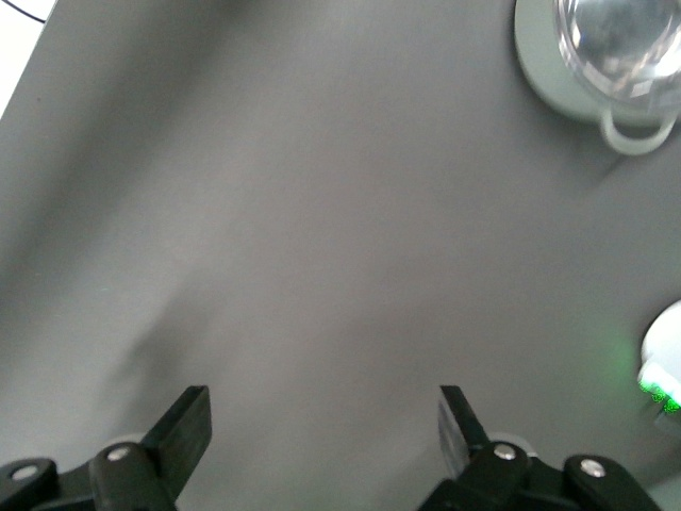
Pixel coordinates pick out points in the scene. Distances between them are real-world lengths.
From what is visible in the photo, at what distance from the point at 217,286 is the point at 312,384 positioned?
0.743 feet

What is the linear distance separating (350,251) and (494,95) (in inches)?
11.29

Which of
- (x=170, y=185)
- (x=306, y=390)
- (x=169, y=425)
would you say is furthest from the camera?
(x=306, y=390)

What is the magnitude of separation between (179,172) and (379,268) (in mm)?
322

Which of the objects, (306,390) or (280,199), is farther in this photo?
(306,390)

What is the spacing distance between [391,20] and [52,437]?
2.965ft

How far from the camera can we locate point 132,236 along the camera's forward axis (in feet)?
2.040

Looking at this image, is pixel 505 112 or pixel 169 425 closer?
pixel 169 425

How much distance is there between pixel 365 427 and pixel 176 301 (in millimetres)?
383

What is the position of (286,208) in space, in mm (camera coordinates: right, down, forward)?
(-82, -71, 596)

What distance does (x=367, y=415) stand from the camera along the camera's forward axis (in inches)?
27.75

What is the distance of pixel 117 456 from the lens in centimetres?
10.7

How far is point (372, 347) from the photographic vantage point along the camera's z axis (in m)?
0.663

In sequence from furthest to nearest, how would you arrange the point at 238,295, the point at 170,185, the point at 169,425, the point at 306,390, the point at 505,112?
the point at 306,390
the point at 238,295
the point at 170,185
the point at 505,112
the point at 169,425

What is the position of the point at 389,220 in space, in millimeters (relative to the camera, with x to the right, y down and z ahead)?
(67, -52, 595)

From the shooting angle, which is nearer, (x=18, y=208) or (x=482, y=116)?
(x=482, y=116)

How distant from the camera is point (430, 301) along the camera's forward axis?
0.632m

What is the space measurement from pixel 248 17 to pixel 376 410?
0.620 metres

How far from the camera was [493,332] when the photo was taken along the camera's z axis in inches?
25.35

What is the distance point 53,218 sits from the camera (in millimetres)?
618

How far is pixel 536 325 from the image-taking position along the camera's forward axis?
636 mm

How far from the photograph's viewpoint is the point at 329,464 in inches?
29.24

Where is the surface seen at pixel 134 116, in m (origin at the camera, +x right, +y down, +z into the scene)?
(-0.289, -0.194, 0.565)
